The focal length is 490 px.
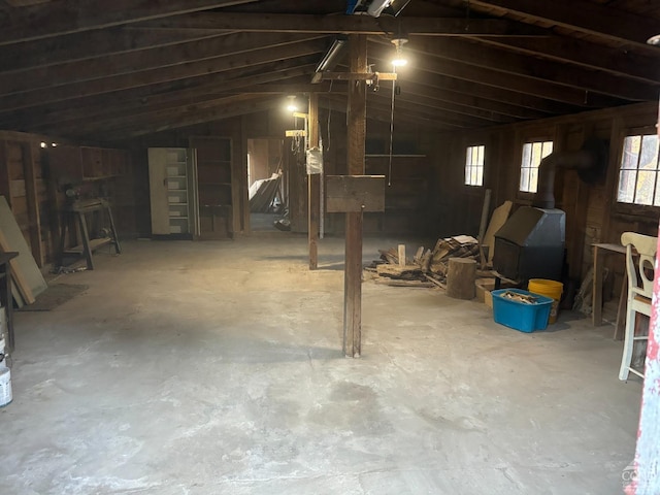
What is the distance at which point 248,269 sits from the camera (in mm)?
6969

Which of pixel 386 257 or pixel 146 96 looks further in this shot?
pixel 386 257

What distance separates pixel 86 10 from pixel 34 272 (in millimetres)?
3709

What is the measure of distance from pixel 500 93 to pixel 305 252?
406cm

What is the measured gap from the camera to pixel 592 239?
5.46 metres

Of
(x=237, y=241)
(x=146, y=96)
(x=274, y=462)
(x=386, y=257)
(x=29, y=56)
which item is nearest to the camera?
(x=274, y=462)

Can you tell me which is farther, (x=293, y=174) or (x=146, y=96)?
(x=293, y=174)

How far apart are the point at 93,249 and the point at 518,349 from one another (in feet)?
20.6

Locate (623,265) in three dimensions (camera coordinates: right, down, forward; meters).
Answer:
(2.94, 0.18, 4.86)

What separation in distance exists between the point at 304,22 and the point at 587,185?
369 cm

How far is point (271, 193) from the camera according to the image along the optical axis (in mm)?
13742

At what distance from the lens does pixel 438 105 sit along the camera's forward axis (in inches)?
286

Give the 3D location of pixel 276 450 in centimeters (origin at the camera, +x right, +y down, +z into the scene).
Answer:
(-29, 109, 262)

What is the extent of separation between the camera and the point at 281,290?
19.3 feet

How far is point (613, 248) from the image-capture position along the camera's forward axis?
4398 mm

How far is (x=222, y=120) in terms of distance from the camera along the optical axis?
9648mm

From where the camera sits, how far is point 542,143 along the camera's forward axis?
6.54 metres

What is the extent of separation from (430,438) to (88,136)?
7492 millimetres

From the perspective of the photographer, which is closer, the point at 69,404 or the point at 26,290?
the point at 69,404

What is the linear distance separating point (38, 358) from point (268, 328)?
186 centimetres

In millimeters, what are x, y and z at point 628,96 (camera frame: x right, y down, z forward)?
(2755, -1394, 4477)

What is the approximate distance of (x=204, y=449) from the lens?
8.61ft

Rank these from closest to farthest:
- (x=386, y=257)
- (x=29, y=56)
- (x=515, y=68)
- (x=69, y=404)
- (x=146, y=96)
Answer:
(x=69, y=404) → (x=29, y=56) → (x=515, y=68) → (x=146, y=96) → (x=386, y=257)
